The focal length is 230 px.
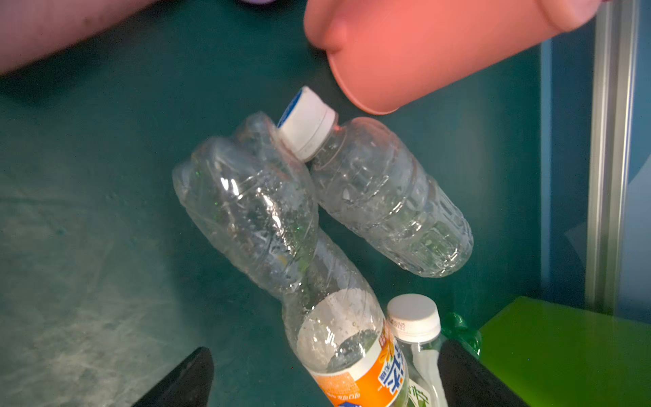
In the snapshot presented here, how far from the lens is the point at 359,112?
0.18 meters

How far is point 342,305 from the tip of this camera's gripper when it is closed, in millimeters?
36

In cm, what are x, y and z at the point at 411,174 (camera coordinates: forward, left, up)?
(13.6, -5.5, 2.6)

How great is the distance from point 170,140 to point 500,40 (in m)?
0.17

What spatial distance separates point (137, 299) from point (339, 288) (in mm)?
109

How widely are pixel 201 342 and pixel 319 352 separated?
7.5cm

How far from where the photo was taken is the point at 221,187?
8.9 cm

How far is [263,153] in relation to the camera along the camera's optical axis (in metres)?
0.10

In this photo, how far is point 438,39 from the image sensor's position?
0.376 feet

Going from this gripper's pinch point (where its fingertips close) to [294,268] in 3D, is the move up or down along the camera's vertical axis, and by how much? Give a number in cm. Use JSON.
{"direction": "up", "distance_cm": 2.9}

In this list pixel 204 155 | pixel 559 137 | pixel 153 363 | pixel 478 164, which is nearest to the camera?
pixel 204 155

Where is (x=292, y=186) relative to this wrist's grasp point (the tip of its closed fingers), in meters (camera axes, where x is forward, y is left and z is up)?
(0.013, 0.013, 0.066)

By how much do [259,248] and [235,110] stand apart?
86 millimetres

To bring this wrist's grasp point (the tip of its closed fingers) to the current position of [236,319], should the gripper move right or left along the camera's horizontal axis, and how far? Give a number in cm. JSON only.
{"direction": "left", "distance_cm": 5.5}

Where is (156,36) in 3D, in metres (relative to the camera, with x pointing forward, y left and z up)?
(0.117, 0.084, 0.089)

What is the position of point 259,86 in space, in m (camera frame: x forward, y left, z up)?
(0.144, 0.039, 0.079)

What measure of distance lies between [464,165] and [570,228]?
0.26 metres

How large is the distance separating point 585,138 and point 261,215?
0.47 metres

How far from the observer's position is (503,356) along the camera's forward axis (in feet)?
0.88

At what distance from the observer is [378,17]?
12.4cm

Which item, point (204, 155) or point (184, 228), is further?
point (184, 228)

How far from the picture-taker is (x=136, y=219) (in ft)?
0.39

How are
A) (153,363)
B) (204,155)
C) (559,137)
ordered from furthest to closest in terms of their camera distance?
(559,137) > (153,363) > (204,155)

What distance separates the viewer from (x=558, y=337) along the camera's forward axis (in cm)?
28.1

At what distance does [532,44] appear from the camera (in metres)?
0.11

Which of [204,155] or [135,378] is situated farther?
[135,378]
